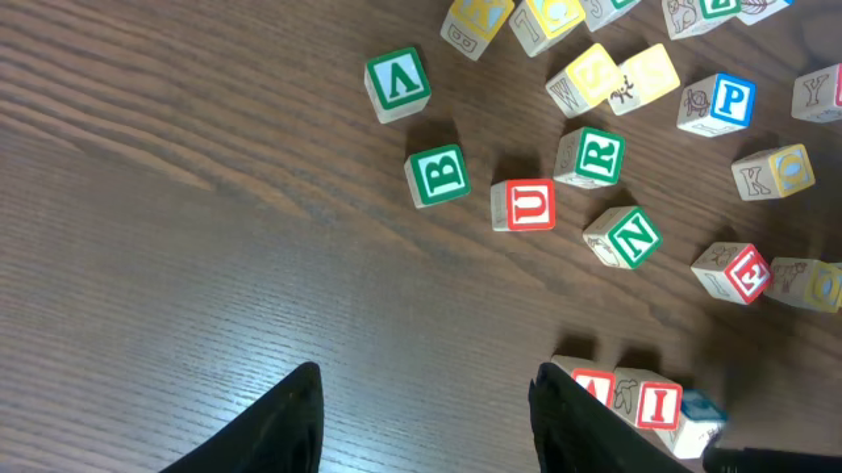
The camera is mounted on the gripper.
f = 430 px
> If I poke the wooden cube at 729,268 on its right side, will it slide toward the centre of the photo?
yes
> From the camera's view, is it false that the block at 624,241 is to the right of the gripper?
no
